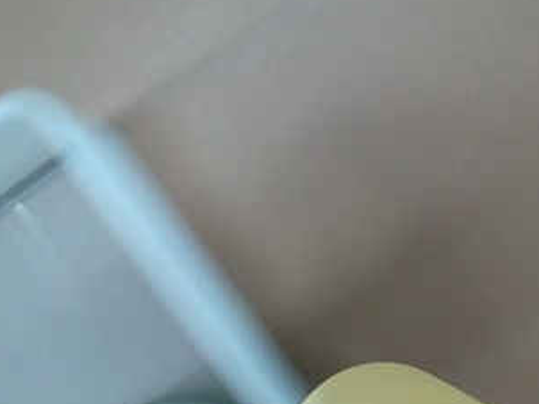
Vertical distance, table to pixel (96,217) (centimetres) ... 0.0
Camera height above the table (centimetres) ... 33.6
